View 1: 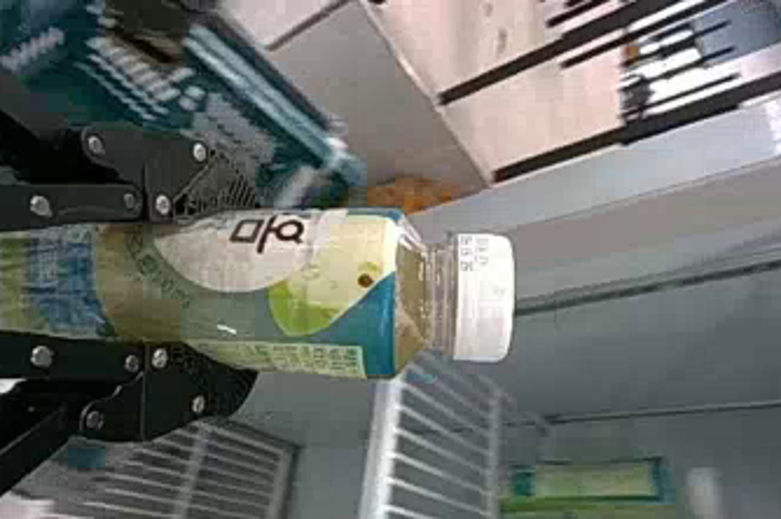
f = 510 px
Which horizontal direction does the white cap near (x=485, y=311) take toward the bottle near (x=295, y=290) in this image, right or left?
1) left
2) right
1)

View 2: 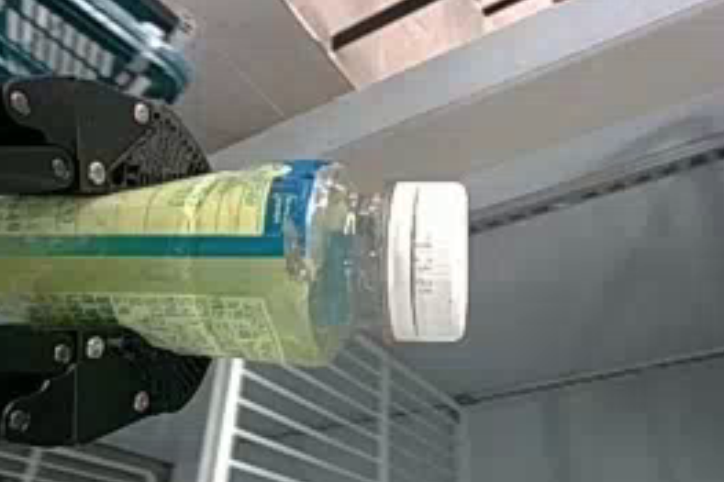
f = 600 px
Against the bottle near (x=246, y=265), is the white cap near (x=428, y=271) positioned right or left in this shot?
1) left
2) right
2)

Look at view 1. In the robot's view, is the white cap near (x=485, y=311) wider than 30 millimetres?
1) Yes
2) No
2)

